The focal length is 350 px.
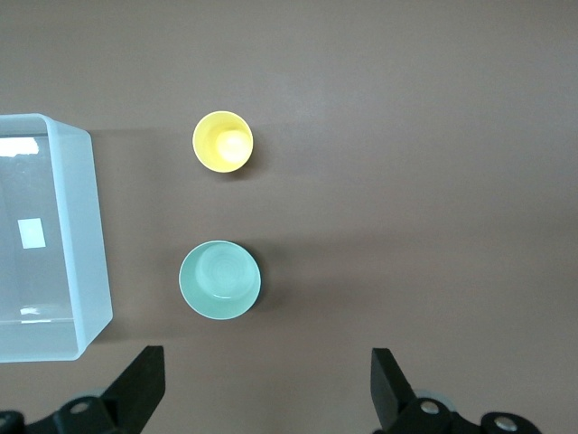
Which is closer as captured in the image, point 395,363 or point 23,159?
point 395,363

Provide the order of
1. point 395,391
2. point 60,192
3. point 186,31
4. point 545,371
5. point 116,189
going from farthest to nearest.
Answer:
point 545,371, point 116,189, point 186,31, point 60,192, point 395,391

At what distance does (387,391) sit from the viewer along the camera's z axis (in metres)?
0.12

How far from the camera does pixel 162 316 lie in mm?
572

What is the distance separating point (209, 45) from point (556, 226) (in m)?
0.59

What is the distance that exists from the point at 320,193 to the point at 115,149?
31.9cm

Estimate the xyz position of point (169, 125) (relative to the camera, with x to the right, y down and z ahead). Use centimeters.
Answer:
(-18.3, -14.3, 52.2)

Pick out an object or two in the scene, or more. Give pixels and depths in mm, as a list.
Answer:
- bowl (219,279): 561 mm
- cup (223,143): 525 mm

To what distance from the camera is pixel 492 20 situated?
0.49 m

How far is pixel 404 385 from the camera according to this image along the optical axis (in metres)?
0.12

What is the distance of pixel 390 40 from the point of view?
500 mm

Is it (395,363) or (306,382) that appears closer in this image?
(395,363)

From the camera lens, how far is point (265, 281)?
0.56 meters

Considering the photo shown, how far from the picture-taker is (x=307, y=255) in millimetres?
553

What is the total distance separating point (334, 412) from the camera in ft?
1.96

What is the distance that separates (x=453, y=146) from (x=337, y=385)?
43.0 centimetres

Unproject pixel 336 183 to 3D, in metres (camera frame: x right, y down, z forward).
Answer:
(0.068, -0.056, 0.534)

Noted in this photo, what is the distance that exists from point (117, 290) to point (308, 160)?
371 mm
